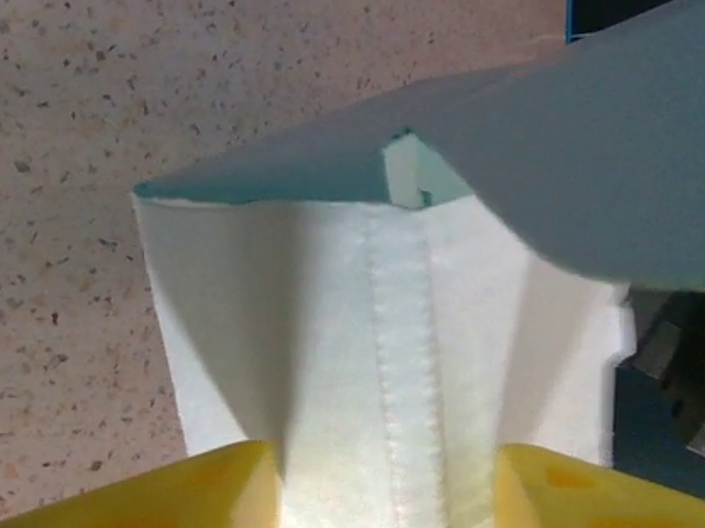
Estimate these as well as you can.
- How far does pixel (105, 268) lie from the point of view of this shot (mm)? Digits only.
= 198
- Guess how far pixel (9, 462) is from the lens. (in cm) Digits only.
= 17.7
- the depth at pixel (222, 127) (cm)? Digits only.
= 23.5
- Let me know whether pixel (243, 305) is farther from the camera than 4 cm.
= Yes.
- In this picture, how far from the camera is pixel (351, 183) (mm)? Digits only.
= 81
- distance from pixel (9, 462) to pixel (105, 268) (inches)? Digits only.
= 2.3
